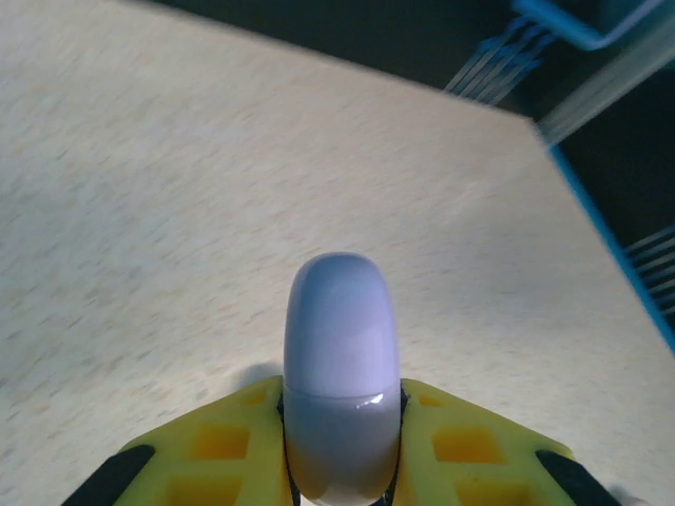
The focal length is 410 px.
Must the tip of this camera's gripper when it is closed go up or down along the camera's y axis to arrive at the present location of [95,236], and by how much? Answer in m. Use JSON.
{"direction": "up", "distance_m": 0.044}

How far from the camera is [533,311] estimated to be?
1.458 feet

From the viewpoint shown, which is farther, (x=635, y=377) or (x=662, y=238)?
(x=662, y=238)

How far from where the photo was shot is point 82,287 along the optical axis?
0.751 ft

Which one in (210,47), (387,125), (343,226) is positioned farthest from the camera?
(387,125)

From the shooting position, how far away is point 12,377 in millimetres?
194

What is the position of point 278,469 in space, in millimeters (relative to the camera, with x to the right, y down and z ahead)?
(-10, 36, 67)

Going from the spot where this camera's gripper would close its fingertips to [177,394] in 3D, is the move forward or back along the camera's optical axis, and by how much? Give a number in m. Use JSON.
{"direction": "forward", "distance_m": 0.134}

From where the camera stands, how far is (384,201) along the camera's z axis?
0.406 m

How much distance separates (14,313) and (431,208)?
1.194ft

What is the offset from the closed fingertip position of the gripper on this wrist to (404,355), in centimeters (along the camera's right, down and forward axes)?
(5.1, 4.7, 23.0)

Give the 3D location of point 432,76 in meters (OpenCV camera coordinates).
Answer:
(0.133, -0.246, 0.571)

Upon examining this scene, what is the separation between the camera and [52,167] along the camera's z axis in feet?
0.831

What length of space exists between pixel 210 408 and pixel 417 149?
0.452 m

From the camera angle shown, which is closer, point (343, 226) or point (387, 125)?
point (343, 226)

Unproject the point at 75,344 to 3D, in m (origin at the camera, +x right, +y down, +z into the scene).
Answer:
(-0.138, 0.048, 0.213)

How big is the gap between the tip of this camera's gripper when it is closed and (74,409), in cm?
17.4

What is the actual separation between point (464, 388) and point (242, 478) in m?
0.312

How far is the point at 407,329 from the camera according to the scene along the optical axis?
1.108 feet

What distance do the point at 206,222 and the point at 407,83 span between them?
0.390 metres

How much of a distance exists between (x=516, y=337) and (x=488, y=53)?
0.395 m

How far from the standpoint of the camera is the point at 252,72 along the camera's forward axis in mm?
400

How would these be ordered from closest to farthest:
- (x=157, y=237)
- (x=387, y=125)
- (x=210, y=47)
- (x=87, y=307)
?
(x=87, y=307), (x=157, y=237), (x=210, y=47), (x=387, y=125)

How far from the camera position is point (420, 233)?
409mm

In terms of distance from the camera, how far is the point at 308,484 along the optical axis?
7.3 centimetres

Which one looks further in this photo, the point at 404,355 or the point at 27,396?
the point at 404,355

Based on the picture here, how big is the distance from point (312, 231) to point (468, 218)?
0.216 meters
